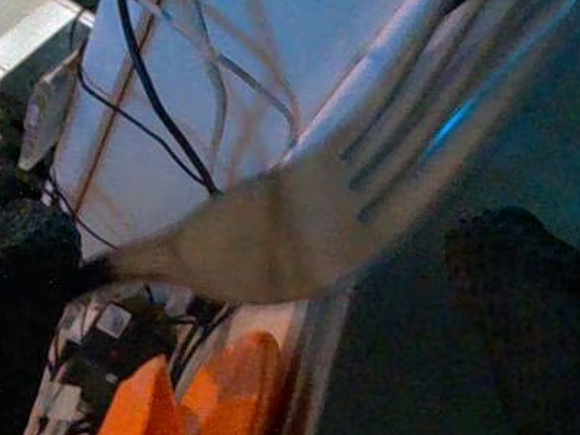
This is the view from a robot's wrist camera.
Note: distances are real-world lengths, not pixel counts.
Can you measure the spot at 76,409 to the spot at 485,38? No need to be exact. 64cm
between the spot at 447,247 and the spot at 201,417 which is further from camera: the spot at 201,417
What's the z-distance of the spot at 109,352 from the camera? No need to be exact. 70cm
